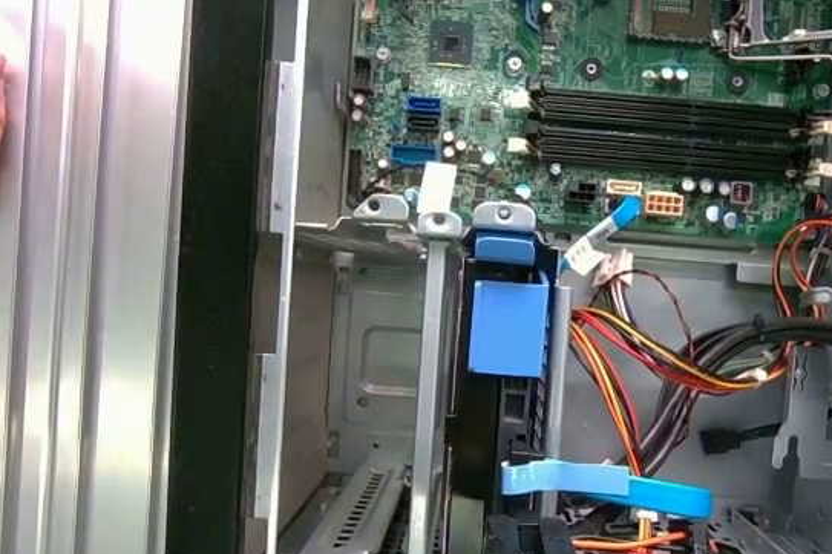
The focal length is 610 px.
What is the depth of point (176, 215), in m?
0.328
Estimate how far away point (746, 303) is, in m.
0.327
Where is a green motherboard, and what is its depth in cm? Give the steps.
Location: (469, 22)
Edges: (353, 69), (831, 95)
Apparent size = sqrt((831 - 353)**2 + (95 - 69)**2) = 479 px
Actual size ~ 24.4 cm
Depth = focal length * actual size / apparent size = 610 * 24.4 / 479 = 31.1 cm
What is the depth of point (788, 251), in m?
0.321
